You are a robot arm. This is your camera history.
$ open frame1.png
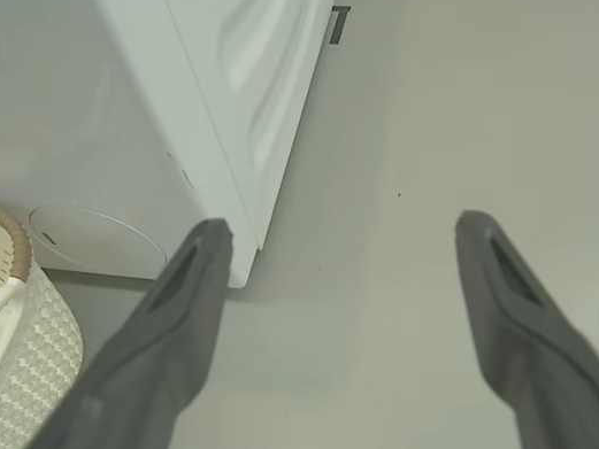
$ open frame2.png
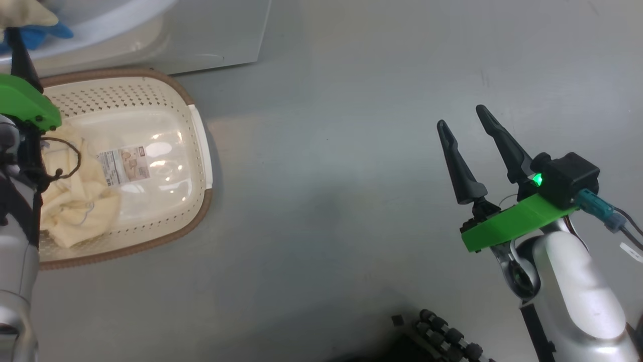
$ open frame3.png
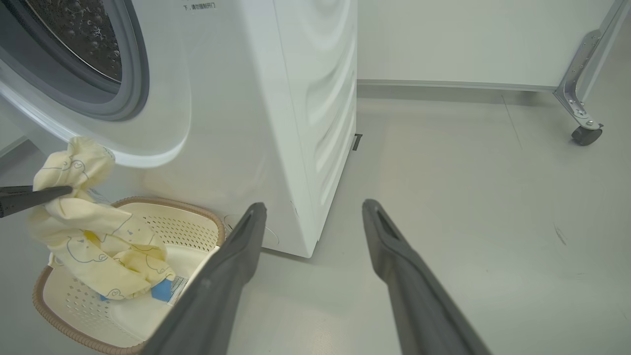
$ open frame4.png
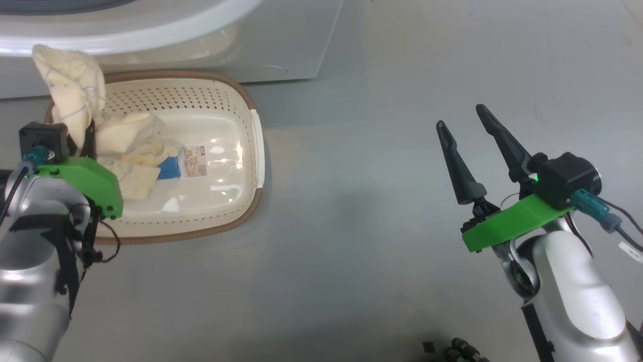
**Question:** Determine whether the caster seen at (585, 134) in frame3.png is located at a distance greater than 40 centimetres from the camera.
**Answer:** Yes

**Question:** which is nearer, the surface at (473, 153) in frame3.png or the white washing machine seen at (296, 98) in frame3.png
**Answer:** The white washing machine seen at (296, 98) in frame3.png

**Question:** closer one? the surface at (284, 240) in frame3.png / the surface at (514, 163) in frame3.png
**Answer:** The surface at (284, 240) in frame3.png

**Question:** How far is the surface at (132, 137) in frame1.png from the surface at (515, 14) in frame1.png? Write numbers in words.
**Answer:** Fifty-five centimetres

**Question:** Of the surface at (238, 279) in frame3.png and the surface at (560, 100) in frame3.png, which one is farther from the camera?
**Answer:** The surface at (560, 100) in frame3.png

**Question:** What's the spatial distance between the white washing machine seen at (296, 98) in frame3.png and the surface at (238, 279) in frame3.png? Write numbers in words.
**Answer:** Twenty-four centimetres

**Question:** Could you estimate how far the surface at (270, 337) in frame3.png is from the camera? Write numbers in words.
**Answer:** Forty-one centimetres

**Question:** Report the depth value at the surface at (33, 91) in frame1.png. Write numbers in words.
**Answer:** Thirty-two centimetres

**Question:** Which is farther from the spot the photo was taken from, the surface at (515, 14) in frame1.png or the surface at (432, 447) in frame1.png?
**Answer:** The surface at (515, 14) in frame1.png

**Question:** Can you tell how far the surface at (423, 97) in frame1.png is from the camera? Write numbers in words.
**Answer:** Sixty-three centimetres

